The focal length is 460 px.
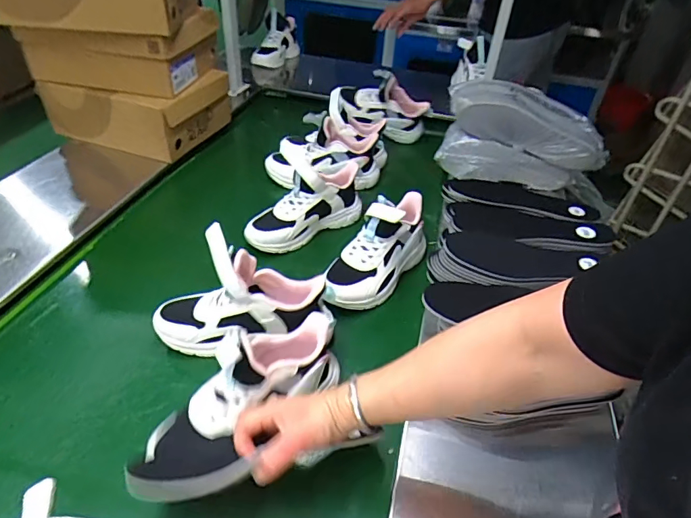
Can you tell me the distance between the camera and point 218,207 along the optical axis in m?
0.975

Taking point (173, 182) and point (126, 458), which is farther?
point (173, 182)

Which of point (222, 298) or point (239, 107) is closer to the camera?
point (222, 298)

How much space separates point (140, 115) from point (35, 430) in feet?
2.014

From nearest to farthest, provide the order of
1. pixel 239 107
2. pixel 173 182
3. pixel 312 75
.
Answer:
pixel 173 182
pixel 239 107
pixel 312 75

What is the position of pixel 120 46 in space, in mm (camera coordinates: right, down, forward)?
(-416, -392, 845)

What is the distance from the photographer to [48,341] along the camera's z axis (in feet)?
1.943

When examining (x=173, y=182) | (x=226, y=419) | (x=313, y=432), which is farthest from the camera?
(x=173, y=182)

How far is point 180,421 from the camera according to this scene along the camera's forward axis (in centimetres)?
46.7

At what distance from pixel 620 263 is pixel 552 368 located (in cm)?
8.9

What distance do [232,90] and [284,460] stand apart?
3.658ft

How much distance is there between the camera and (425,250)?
770 mm

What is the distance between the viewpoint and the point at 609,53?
2.304 m

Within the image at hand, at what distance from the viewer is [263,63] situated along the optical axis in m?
1.536

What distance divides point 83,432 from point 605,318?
53.1 cm

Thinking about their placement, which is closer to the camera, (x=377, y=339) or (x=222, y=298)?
(x=222, y=298)

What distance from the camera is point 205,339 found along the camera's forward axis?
0.582 meters

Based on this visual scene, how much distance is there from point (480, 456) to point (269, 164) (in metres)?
0.692

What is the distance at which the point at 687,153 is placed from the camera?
138.5 centimetres

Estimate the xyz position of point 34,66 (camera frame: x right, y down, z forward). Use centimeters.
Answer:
(-61.4, -37.9, 90.1)

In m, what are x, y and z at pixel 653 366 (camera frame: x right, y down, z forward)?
(0.178, 0.062, 0.264)

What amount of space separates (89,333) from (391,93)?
0.810 m

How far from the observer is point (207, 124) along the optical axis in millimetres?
1035
